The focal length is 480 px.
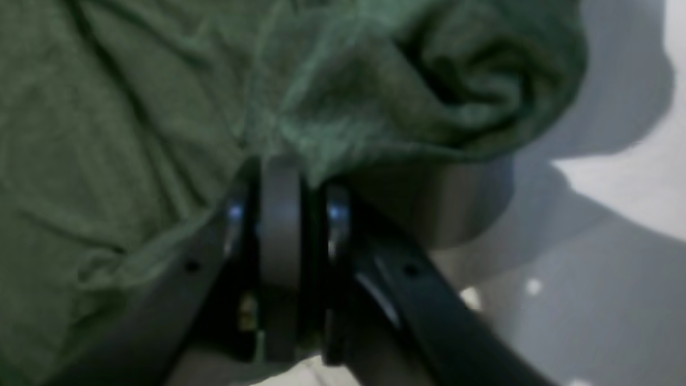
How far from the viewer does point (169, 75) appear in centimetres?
20.4

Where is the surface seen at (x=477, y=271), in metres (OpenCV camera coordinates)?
(0.048, 0.029, 0.174)

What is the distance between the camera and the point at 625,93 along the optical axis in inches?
5.79

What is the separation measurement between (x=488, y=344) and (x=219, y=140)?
15.6 cm

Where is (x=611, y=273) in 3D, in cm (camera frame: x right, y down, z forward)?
(8.4, 2.6, 15.7)

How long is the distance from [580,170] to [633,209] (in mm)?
19

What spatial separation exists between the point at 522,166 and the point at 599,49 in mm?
39

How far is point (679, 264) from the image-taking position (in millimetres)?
148

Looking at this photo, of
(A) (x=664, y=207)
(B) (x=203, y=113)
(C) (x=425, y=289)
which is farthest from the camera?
(B) (x=203, y=113)

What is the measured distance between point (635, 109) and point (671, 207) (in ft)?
0.100

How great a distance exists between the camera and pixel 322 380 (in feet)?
0.716

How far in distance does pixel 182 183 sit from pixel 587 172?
0.521 feet

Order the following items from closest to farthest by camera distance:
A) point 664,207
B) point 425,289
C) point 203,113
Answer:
1. point 425,289
2. point 664,207
3. point 203,113

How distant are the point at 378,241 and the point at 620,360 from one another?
0.389ft

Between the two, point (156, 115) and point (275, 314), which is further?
point (156, 115)

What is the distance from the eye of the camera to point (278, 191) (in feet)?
0.308

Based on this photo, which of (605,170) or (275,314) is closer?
(275,314)

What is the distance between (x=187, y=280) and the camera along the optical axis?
0.252 feet

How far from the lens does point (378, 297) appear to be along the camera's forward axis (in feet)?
0.257

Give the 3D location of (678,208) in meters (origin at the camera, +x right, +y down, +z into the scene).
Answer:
(0.096, 0.005, 0.146)

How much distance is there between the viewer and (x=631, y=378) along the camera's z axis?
0.522 ft

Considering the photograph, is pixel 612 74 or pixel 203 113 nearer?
pixel 612 74

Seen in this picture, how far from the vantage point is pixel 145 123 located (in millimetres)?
215
